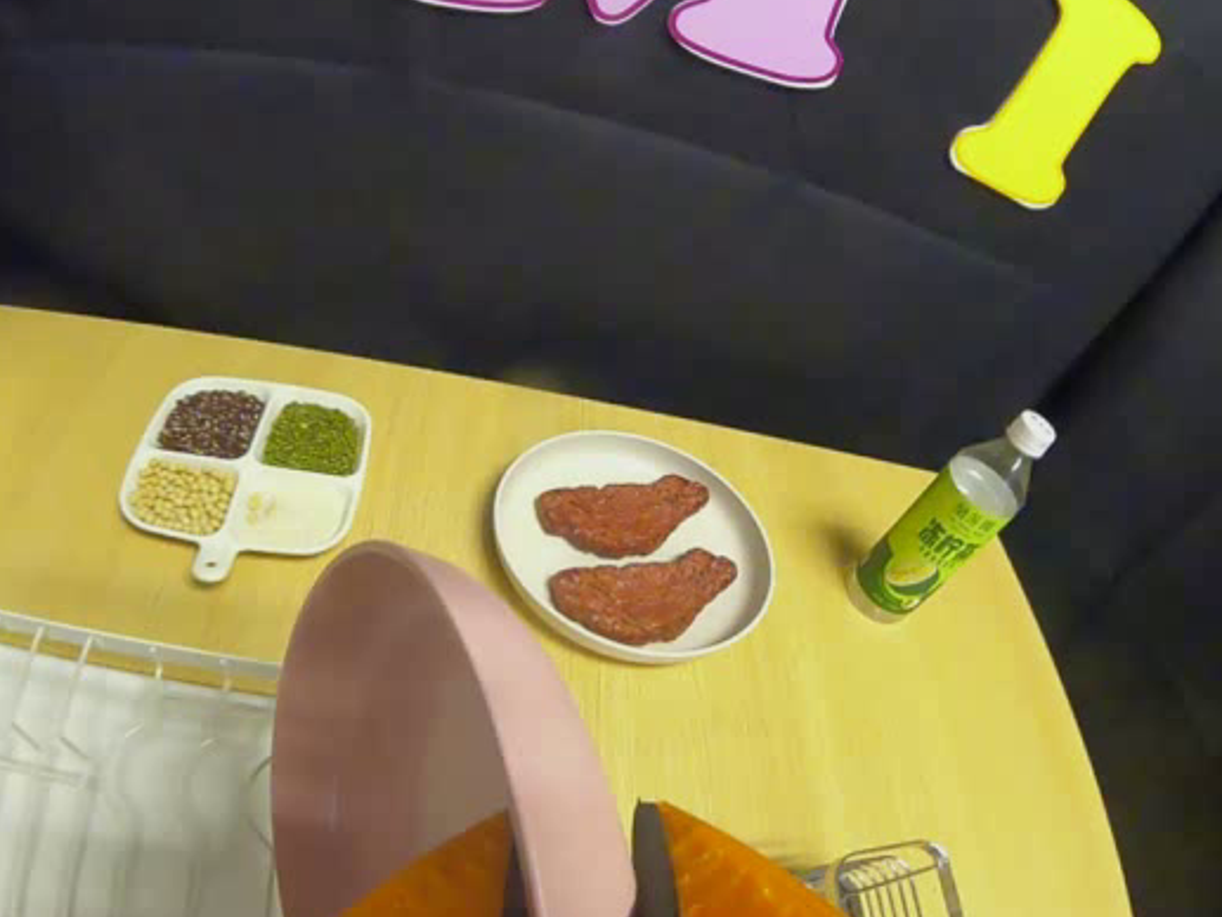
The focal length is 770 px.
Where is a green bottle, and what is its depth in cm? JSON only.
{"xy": [972, 499], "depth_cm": 48.2}
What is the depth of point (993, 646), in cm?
59.1
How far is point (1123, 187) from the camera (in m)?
0.631
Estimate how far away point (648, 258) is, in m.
0.645
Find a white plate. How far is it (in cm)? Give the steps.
Location: (594, 457)
Edges: (494, 503), (768, 594)
Size in pixels = √((768 - 494)² + (594 - 503)²) = 289 px
Actual size ≈ 20.4 cm
Distance = focal length × actual size / size in pixels = 770 × 20.4 / 289 = 54.4 cm
